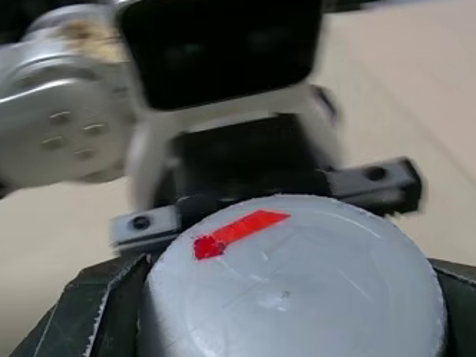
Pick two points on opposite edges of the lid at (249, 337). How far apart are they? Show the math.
Real size ≈ 4.3 cm
Edge pixels: (141, 337), (443, 337)
Size in the image = 443 − 141 = 302 px
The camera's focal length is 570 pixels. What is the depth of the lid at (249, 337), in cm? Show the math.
Distance = focal length × real size ÷ size in the image = 570 × 4.3 ÷ 302 = 8.1 cm
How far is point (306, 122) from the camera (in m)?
0.145
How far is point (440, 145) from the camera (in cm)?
45.7
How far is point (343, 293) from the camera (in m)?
0.085
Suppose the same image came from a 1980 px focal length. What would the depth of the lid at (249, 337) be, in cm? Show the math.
Distance = focal length × real size ÷ size in the image = 1980 × 4.3 ÷ 302 = 28.2 cm
